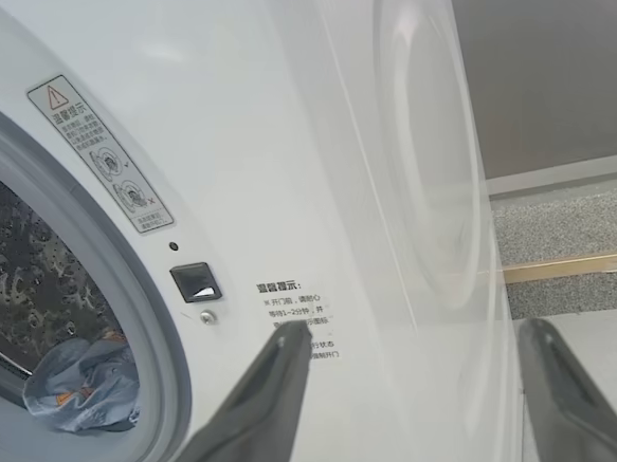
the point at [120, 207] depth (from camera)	30 cm
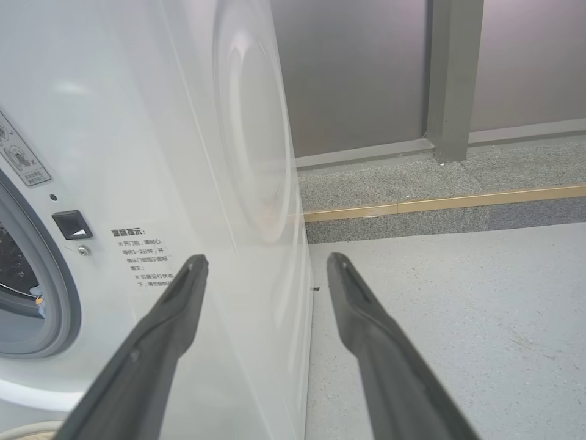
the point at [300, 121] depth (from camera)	103 cm
